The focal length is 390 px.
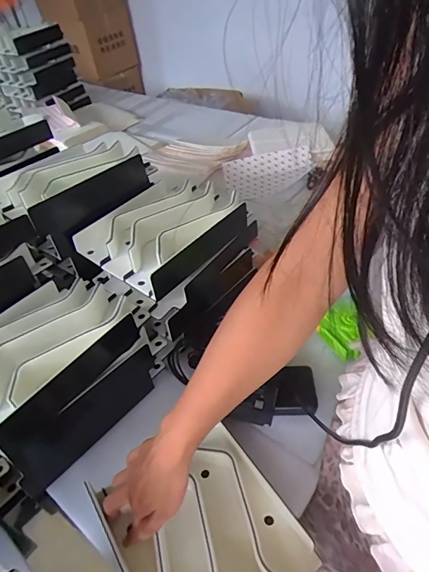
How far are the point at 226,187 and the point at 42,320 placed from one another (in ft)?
2.08

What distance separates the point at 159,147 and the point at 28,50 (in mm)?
575

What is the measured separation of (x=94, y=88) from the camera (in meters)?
1.63

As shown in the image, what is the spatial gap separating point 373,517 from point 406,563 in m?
0.04

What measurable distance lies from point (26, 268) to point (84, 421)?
23.8cm

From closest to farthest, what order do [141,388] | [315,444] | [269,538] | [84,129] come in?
[269,538] → [315,444] → [141,388] → [84,129]

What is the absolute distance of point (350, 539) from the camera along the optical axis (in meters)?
0.47

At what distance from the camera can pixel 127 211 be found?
0.66m

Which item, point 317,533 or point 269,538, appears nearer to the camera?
point 269,538

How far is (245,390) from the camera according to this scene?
0.39m

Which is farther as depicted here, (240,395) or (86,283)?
(86,283)

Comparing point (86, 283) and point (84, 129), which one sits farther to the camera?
point (84, 129)

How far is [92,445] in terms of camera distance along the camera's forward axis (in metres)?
0.56

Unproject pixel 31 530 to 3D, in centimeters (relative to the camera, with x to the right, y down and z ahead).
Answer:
(-27.5, 36.8, 59.3)

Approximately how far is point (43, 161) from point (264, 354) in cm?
56.7

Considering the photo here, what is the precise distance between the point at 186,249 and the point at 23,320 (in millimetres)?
257

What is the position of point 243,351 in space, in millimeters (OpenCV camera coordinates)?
(26, 60, 358)

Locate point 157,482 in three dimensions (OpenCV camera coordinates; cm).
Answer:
(-5.7, 19.9, 39.9)

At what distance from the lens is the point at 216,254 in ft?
2.07

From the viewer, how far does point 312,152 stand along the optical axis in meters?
1.09

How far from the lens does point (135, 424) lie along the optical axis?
586 millimetres

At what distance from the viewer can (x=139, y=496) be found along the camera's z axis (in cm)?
42.0

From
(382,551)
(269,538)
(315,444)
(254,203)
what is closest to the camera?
(382,551)
